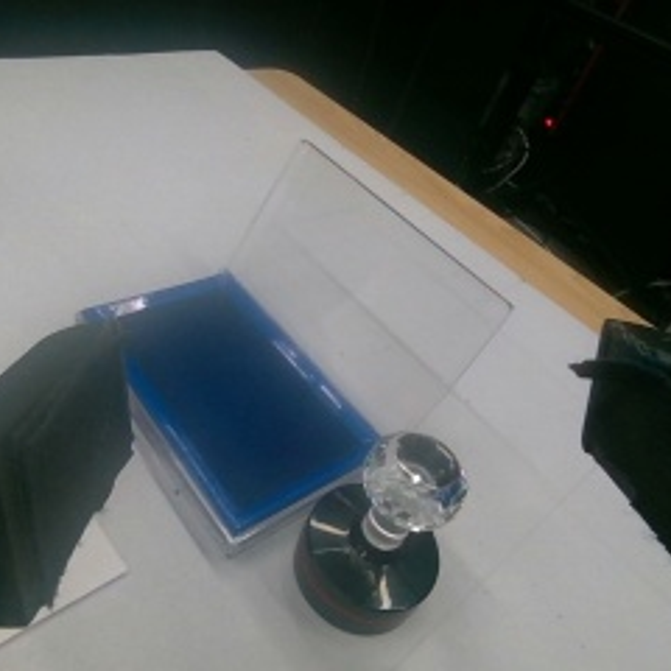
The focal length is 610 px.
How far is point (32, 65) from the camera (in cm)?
48.9
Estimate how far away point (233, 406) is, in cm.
27.0
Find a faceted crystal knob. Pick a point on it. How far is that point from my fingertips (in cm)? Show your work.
Where the fingertips would meet: pixel (357, 370), depth ≈ 11.2 cm
Faceted crystal knob: pixel (415, 479), depth ≈ 19.2 cm
Ahead = object depth - fingertip depth = 19.2 - 11.2 = 8.0 cm
Right of the fingertips ≈ 2.5 cm
Down from the fingertips ≈ 3.9 cm
Distance = sqrt(ahead^2 + right^2 + down^2) = sqrt(8.0^2 + 2.5^2 + 3.9^2) = 9.2 cm
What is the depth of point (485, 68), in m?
1.490
